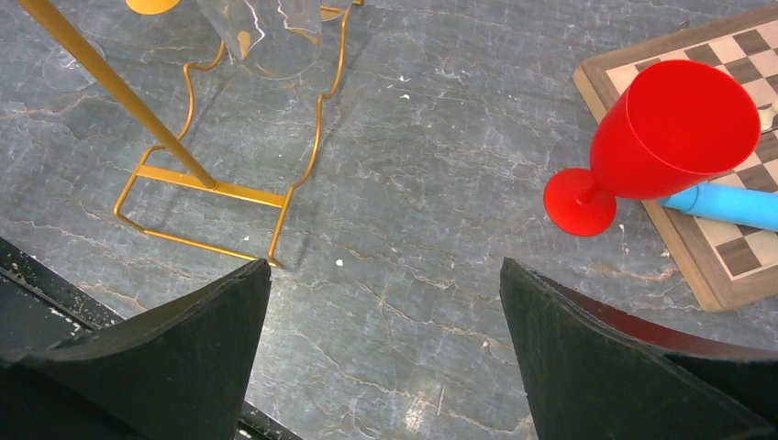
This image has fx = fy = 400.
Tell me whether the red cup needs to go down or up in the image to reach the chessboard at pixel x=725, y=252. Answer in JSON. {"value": "down"}
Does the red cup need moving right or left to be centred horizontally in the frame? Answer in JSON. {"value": "left"}
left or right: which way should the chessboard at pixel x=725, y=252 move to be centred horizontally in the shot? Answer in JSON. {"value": "left"}
